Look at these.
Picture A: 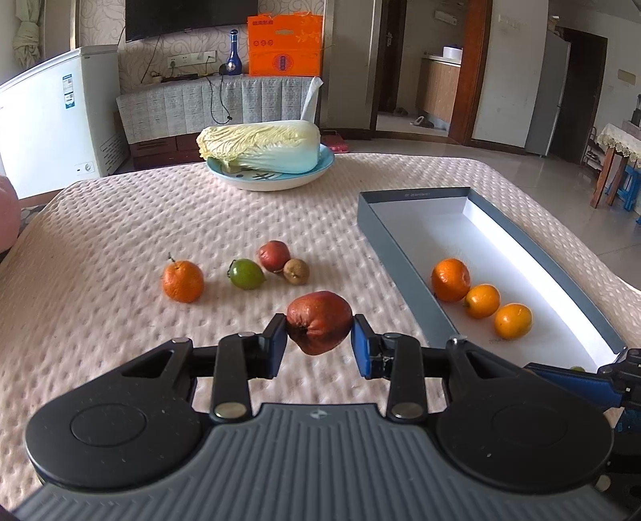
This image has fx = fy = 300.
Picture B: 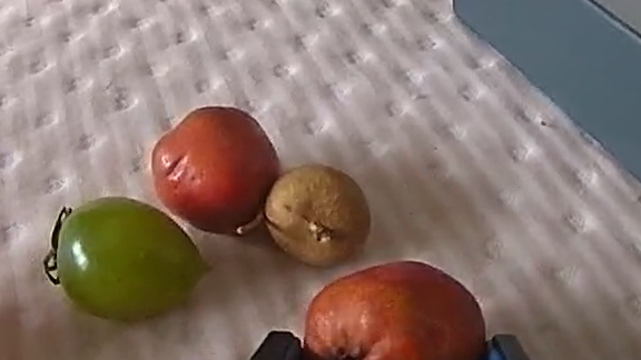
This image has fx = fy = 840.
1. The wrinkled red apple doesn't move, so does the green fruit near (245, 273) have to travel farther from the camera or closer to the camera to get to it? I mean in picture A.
Closer
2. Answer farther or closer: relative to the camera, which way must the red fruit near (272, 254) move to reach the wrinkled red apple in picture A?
Closer
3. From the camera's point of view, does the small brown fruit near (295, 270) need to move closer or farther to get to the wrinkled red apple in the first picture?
Closer
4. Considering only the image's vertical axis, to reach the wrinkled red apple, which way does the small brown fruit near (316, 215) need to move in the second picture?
Down
